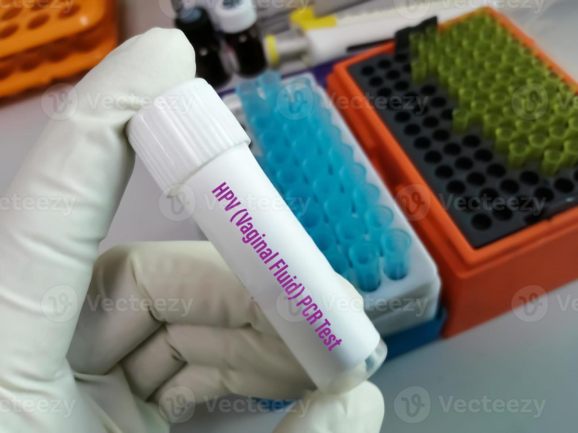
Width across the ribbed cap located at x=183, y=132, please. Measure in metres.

Approx. 0.022 meters

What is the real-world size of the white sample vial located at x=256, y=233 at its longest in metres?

Approx. 0.076 meters

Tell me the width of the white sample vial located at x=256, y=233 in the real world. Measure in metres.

Approx. 0.018 meters

